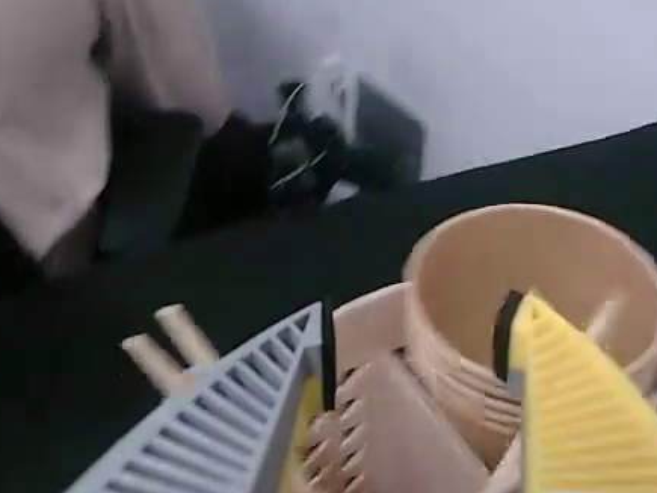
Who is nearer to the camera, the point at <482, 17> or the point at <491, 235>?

the point at <491, 235>

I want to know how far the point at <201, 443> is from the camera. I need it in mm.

94 mm

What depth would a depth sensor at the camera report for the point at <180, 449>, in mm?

93 mm

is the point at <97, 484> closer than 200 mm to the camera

yes

